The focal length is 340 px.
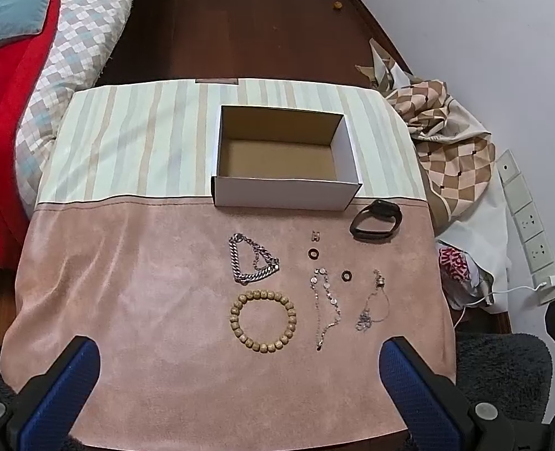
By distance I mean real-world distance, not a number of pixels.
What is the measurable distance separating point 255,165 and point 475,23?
954 mm

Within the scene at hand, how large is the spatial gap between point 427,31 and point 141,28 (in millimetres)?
1222

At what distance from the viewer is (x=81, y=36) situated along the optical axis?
21.77 inches

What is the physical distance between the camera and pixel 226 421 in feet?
1.05

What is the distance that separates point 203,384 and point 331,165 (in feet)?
1.12

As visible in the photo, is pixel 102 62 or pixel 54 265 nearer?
pixel 54 265

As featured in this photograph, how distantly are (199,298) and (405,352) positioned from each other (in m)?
0.31

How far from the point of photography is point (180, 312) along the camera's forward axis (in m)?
0.37

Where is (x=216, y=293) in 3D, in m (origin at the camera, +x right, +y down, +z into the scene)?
(-0.070, 0.079, 0.384)

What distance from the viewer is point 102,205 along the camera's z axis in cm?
40.7

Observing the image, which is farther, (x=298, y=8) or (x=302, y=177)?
(x=298, y=8)

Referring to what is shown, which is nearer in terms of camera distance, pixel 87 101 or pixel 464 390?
pixel 464 390

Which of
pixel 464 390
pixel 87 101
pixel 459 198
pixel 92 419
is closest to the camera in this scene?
pixel 92 419

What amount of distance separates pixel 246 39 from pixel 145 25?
0.48 meters

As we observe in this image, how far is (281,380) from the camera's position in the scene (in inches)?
13.82

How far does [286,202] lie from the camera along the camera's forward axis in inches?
17.02

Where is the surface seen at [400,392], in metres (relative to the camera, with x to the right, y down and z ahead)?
(0.041, 0.052, 0.094)

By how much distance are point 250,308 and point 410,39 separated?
134.9 cm

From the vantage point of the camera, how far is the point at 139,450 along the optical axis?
28.5 centimetres

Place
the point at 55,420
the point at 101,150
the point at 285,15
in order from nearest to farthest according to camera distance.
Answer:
the point at 55,420 → the point at 101,150 → the point at 285,15

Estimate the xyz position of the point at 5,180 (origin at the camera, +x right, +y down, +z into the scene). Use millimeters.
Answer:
(-414, -76, 396)

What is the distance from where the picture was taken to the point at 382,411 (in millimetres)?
350

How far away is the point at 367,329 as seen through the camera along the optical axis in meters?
0.39
